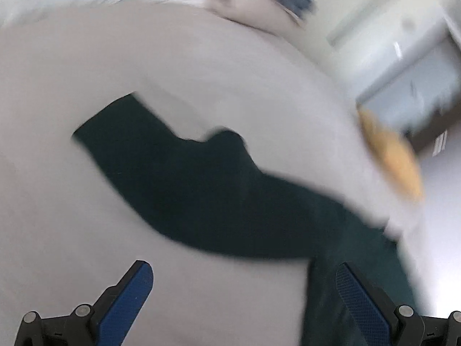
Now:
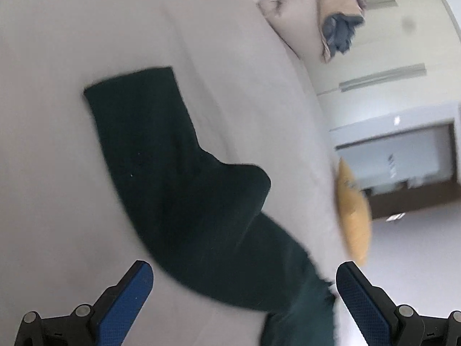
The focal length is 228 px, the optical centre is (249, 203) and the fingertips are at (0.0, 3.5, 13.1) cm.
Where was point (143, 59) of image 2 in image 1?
[113, 97]
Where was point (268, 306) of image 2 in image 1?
[307, 256]
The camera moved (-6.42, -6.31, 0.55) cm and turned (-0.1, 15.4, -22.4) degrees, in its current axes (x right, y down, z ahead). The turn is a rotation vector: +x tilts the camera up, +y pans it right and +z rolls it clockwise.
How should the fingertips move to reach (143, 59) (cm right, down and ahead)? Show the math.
Match in image 1: (113, 97)
Lens distortion: too large to triangulate
Depth by eye ~ 18.8 cm
Right of the camera ~ -11.3 cm
Down from the camera ~ -15.3 cm
From the fingertips = (right, down, depth) - fingertips = (-11.3, -15.3, 18.8) - (0.0, 3.5, 13.1) = (-11.3, -18.8, 5.7) cm
Between the fingers? no
